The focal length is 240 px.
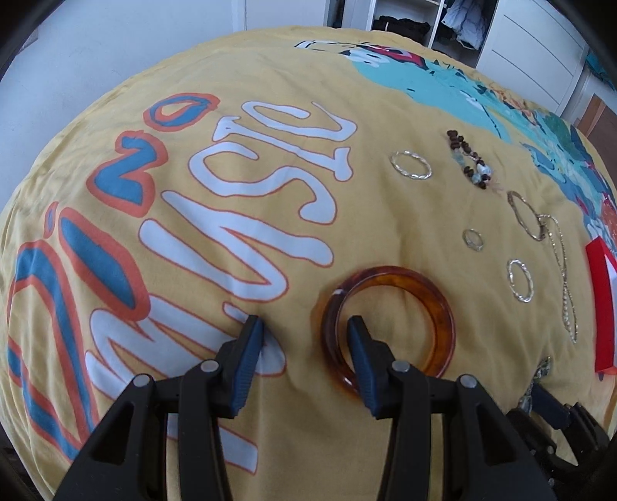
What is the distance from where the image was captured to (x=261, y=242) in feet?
0.394

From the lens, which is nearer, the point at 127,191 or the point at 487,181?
the point at 127,191

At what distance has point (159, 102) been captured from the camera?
209 mm

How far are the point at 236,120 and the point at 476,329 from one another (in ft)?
0.800

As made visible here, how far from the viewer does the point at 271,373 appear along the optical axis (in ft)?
0.309

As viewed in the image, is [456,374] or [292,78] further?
[292,78]

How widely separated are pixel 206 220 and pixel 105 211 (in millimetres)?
89

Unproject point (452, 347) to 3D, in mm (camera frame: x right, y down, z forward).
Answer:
(80, 48, 105)

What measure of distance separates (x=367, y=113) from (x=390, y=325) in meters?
0.211

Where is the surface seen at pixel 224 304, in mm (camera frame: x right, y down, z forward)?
(-37, 20, 103)

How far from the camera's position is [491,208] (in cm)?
16.9

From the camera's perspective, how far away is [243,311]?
102 mm

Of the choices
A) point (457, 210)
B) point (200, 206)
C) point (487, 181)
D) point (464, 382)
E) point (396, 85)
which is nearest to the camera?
point (464, 382)

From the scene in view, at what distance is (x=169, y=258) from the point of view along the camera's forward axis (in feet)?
0.363

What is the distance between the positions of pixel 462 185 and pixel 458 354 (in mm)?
154

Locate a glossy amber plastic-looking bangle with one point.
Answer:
(390,328)

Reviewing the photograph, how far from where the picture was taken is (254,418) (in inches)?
3.24

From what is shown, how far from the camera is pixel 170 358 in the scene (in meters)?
0.088

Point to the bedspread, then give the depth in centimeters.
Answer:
(270, 154), 15.6 centimeters
